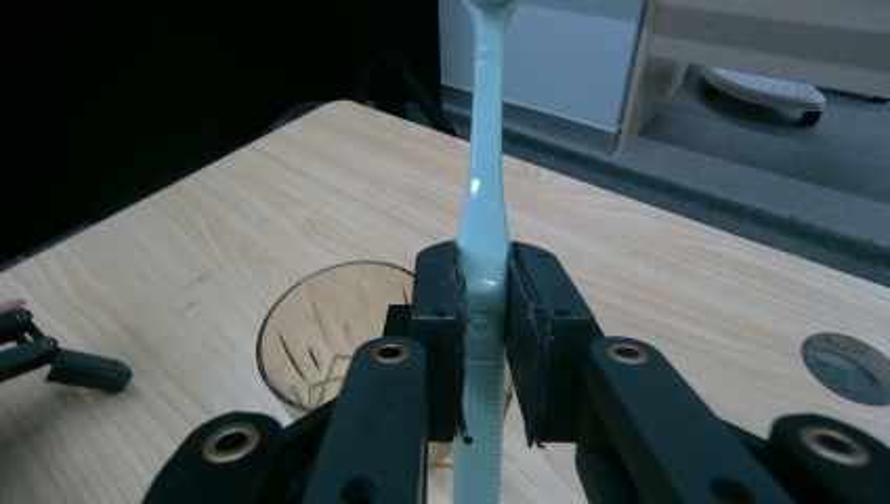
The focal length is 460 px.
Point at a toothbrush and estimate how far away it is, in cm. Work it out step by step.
Location: (483, 236)
Endpoints: (460, 251), (506, 252)
Size in pixels = √((506 − 460)² + (252 − 251)²) = 46 px
True size ≈ 1.0 cm
Depth = focal length × true size / size in pixels = 460 × 1.0 / 46 = 10.0 cm
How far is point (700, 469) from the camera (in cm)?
4.9
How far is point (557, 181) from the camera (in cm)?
42.0
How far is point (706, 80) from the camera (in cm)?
177.3
